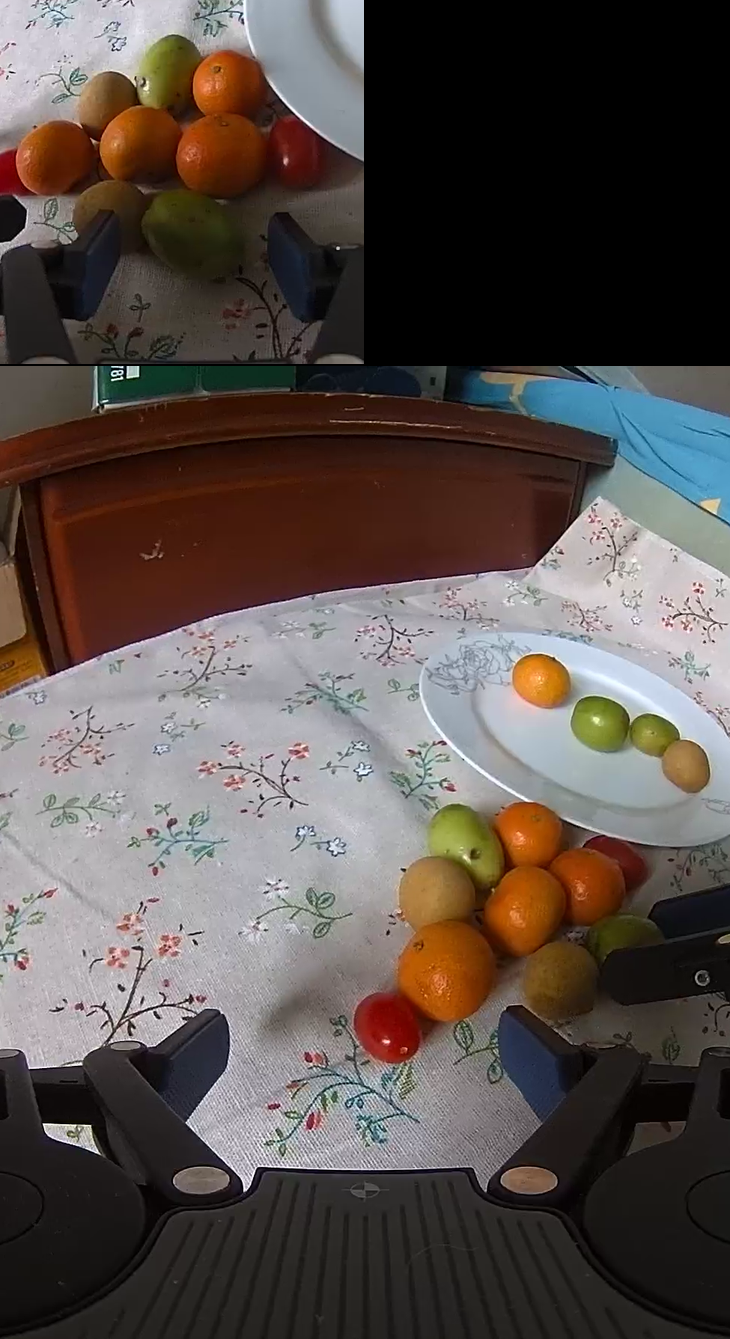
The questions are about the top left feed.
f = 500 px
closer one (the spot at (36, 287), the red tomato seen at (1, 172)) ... The spot at (36, 287).
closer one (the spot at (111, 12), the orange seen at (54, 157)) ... The orange seen at (54, 157).
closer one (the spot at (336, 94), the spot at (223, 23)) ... The spot at (336, 94).
